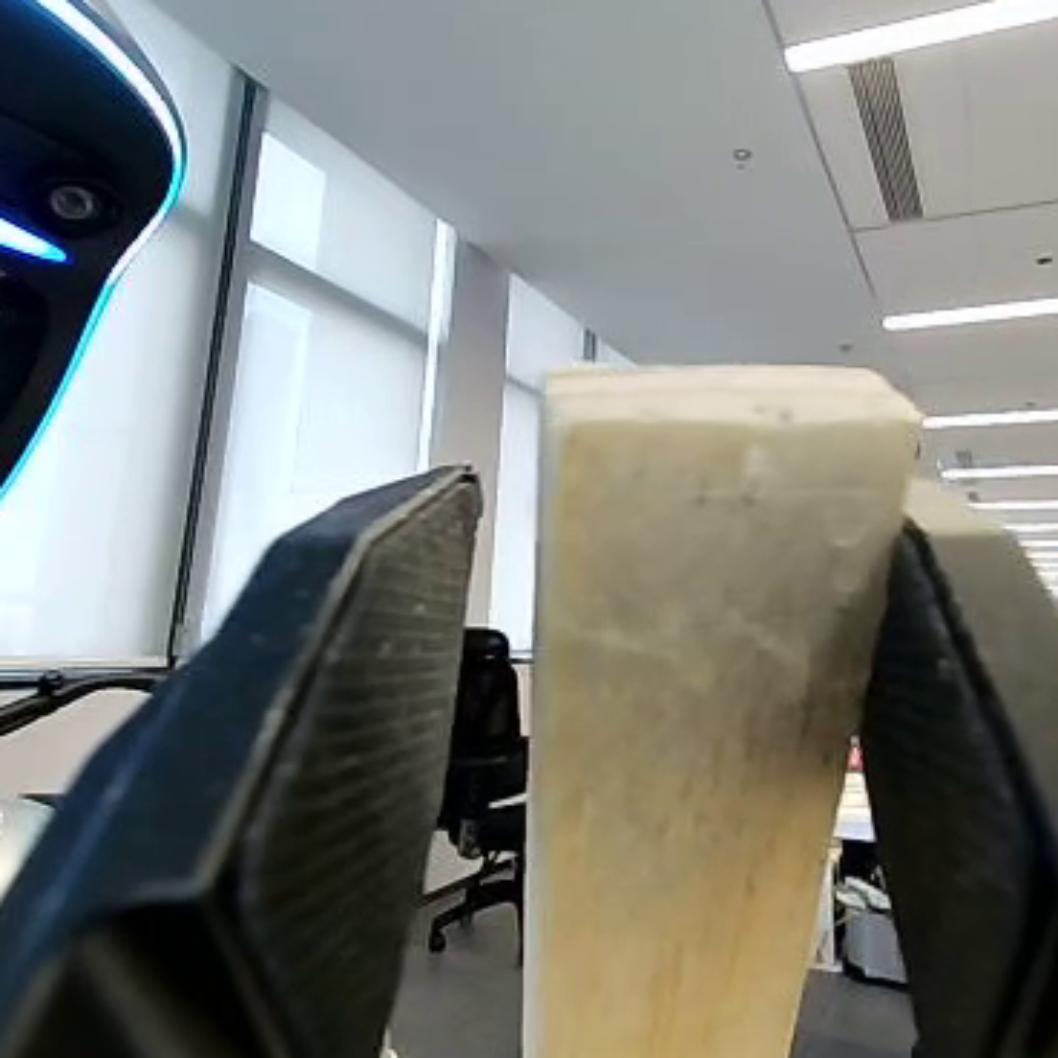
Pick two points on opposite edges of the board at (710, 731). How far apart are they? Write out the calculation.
Real size ≈ 3.0 cm
Endpoints: (534, 724), (847, 737)
Apparent size = sqrt((847 - 534)^2 + (737 - 724)^2) = 313 px
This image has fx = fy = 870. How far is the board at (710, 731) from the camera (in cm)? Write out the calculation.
Depth = focal length * real size / apparent size = 870 * 3.0 / 313 = 8.3 cm
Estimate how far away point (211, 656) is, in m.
0.066
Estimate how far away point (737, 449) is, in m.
0.076
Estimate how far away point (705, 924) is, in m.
0.091
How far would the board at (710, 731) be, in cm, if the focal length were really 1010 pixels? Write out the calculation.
Depth = focal length * real size / apparent size = 1010 * 3.0 / 313 = 9.7 cm
